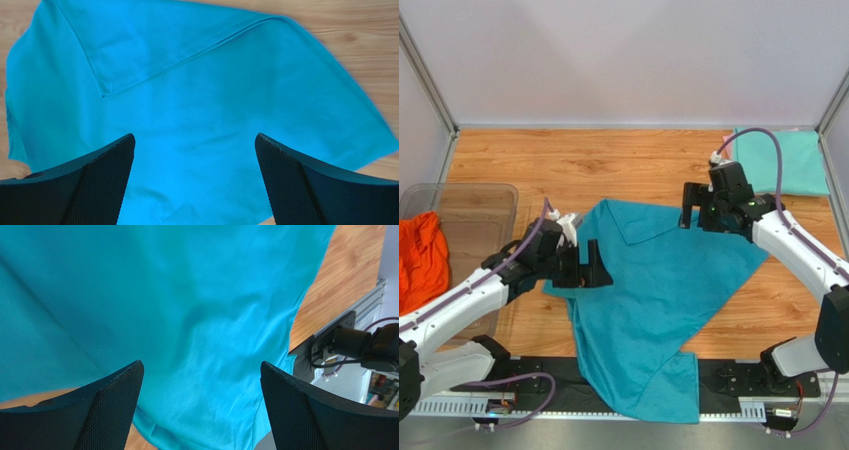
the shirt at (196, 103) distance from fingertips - 4.6 inches
